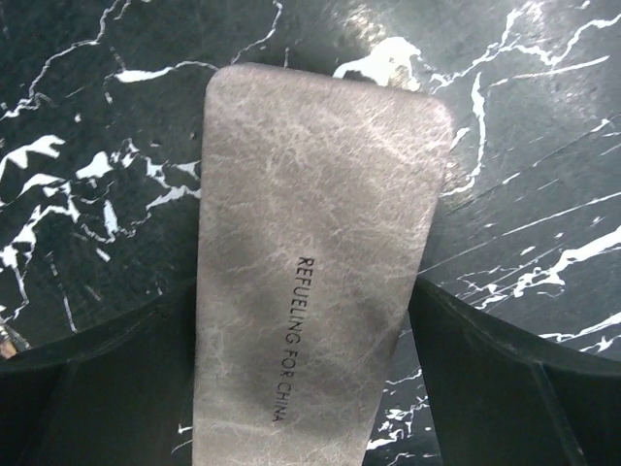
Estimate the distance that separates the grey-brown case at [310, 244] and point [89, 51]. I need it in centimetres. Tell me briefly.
A string stretched from the grey-brown case at [310, 244] to point [89, 51] would measure 9.8 centimeters.

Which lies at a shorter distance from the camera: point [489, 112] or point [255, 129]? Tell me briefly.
Of point [489, 112] and point [255, 129], the one in front from the camera's view is point [255, 129].

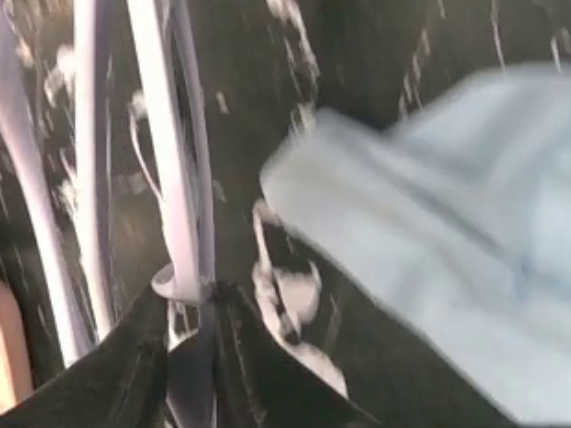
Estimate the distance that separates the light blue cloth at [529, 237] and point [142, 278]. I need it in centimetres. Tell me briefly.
A string stretched from the light blue cloth at [529, 237] to point [142, 278] would measure 13.0 centimeters.

